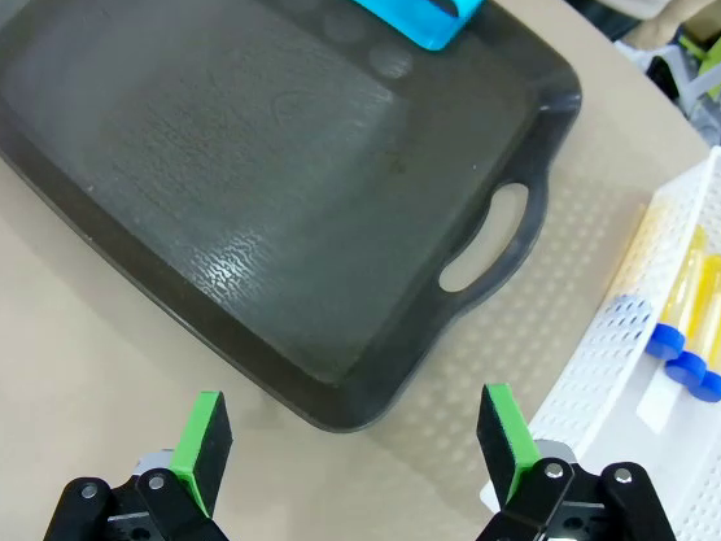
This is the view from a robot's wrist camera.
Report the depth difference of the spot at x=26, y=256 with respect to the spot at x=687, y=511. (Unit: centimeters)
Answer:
-4.2
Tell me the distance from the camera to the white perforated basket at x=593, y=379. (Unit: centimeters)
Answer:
24.1
